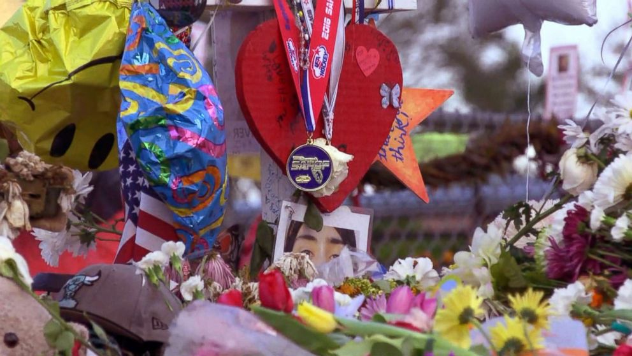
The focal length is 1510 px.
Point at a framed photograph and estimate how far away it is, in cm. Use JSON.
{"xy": [326, 238], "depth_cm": 213.1}
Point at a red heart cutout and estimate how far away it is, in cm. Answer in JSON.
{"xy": [350, 105], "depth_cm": 215.7}
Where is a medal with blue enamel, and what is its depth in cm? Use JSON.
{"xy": [309, 167], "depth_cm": 208.3}
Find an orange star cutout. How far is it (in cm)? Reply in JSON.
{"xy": [402, 138], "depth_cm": 229.1}
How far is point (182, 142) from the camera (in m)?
1.939
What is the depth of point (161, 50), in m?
1.969
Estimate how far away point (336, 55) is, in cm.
212.5
